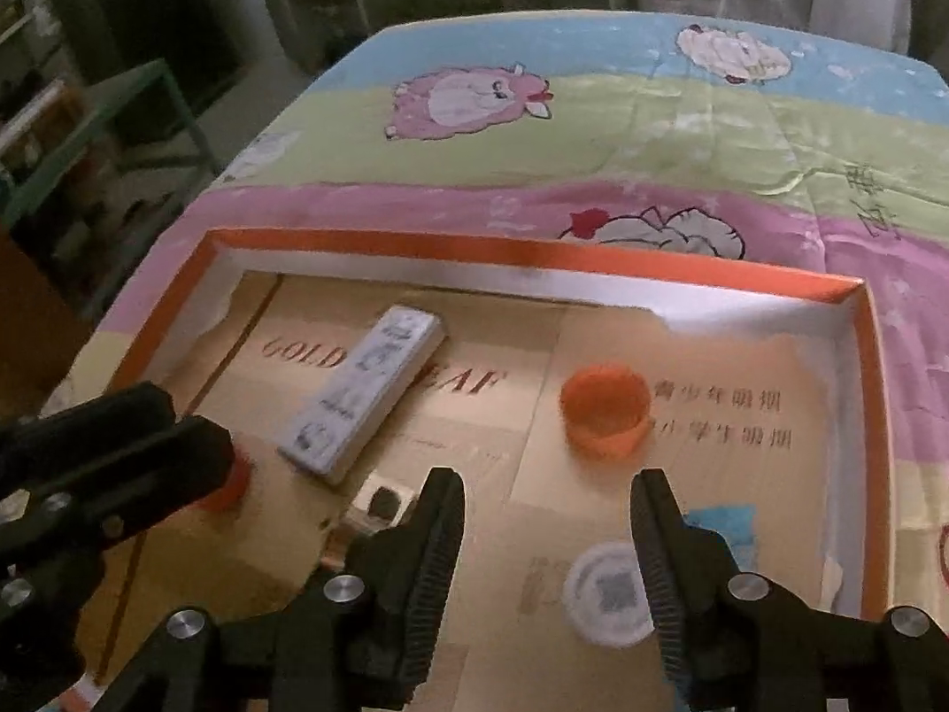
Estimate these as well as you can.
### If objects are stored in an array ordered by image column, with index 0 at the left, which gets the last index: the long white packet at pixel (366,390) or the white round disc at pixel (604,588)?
the white round disc

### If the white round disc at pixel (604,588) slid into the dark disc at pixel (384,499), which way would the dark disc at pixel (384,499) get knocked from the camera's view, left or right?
left

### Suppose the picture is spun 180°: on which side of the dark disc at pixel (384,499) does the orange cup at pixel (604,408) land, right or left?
left

